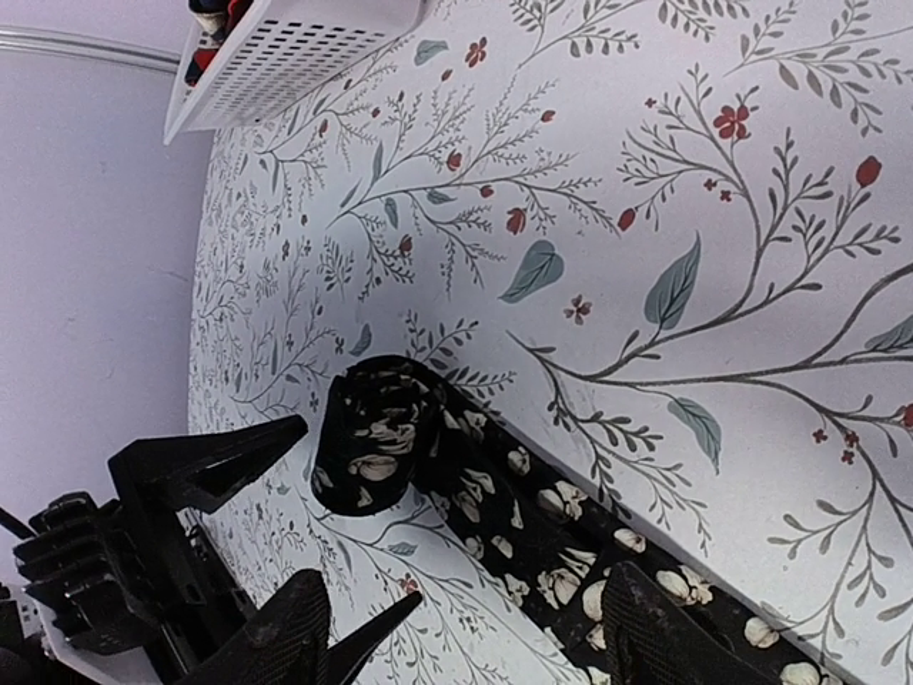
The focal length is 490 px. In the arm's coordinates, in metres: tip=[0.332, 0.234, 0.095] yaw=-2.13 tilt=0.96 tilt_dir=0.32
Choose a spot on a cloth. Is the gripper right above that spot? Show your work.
Cloth: pixel (401, 428)
Going straight down, the gripper lands at: (651, 507)
Error right in the image ≈ -0.087 m
Error up in the image ≈ 0.028 m
Image right, in the arm's axes = (cos(yaw), sin(yaw)) = (cos(-2.13), sin(-2.13)) = (-0.531, -0.848)
Image up, in the arm's axes = (-sin(yaw), cos(yaw)) = (0.848, -0.531)
Move = error right × image right + error up × image up = -0.087 × (-0.531, -0.848) + 0.028 × (0.848, -0.531) = (0.070, 0.059) m
New position = tip + move = (0.332, 0.234) + (0.070, 0.059) = (0.402, 0.293) m
Length of the move = √(0.070² + 0.059²) = 0.092 m
Lined up (within 0.02 m)? 0.092 ≥ 0.02, so no
